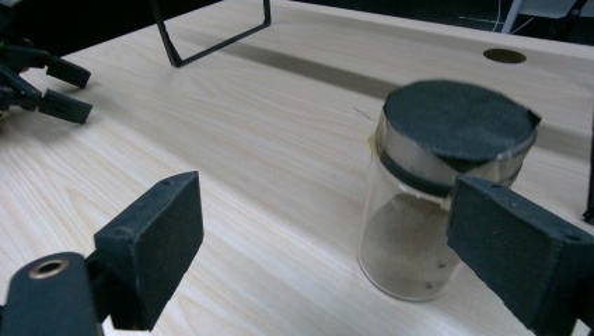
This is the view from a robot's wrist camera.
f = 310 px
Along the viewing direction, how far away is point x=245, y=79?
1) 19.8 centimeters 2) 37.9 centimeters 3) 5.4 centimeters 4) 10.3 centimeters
2
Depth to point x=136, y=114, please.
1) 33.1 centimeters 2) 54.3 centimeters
1
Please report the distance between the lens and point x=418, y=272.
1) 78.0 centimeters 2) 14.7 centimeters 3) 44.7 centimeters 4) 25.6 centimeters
2
